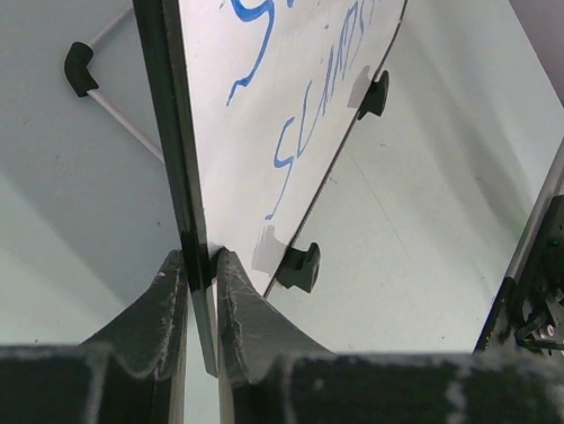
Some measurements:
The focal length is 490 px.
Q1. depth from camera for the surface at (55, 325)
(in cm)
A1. 19.3 cm

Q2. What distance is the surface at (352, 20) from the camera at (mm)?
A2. 208 mm

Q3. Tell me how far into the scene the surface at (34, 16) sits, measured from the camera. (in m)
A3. 0.212 m

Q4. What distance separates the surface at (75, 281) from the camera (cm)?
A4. 20.3 cm

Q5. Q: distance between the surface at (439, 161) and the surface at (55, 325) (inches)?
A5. 13.8 in

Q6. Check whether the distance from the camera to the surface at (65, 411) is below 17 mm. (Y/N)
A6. N

